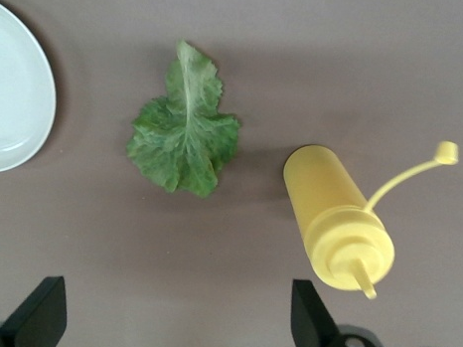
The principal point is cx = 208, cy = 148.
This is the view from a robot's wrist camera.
Question: Output the position of the leaf minus the position of the fingertips, along camera axes x right, y down, z forward, in millimeters.
Answer: (-17, -66, 259)

Question: What are the components, in millimeters, of the vector that starts at the fingertips and ends at the yellow squeeze bottle? Use camera axes x right, y down, z forward.
Answer: (112, 9, 114)

